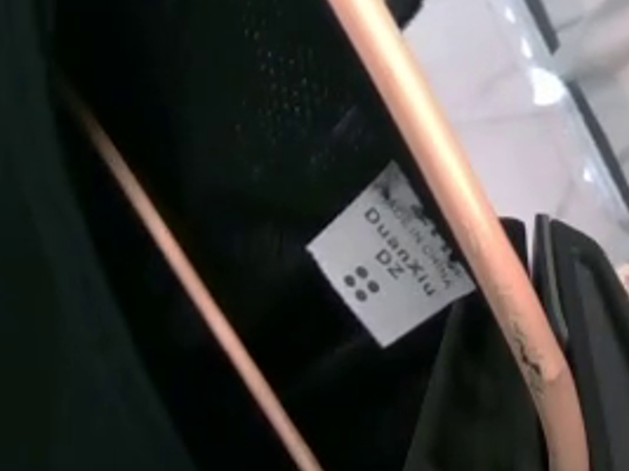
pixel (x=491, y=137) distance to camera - 1.51 meters
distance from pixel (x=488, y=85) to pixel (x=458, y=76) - 0.07 meters
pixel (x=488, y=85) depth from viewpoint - 1.57 meters
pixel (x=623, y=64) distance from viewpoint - 1.52 meters
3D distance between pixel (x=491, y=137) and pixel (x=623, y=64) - 0.33 meters
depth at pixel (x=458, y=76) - 1.55 meters
